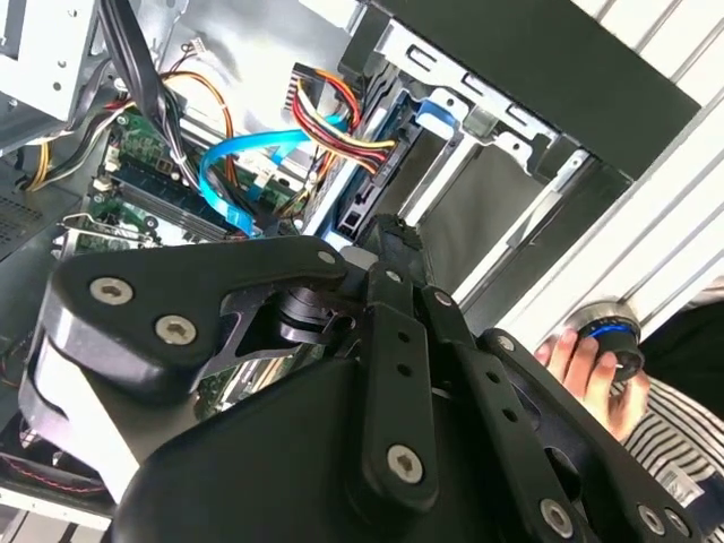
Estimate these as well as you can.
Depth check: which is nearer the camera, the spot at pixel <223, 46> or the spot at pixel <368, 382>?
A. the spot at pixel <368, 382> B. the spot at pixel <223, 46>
A. the spot at pixel <368, 382>
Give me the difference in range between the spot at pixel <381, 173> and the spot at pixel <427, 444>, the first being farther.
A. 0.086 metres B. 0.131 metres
B. 0.131 metres
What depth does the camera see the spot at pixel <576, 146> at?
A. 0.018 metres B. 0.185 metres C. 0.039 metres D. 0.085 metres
B. 0.185 metres
